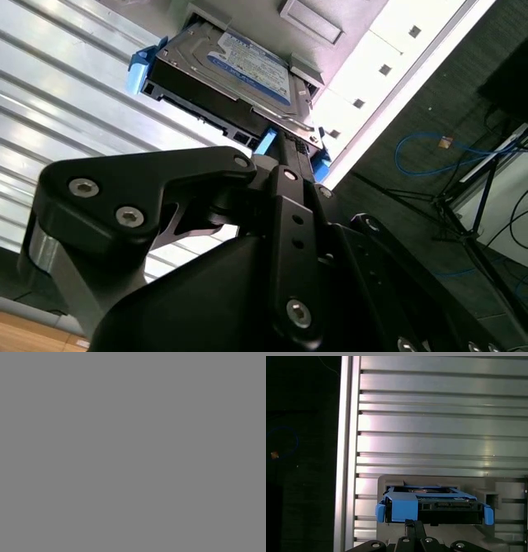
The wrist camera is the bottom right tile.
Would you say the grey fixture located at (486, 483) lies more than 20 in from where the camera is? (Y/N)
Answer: N
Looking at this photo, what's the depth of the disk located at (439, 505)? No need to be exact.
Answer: 7 in
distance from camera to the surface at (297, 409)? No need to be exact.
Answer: 47 in
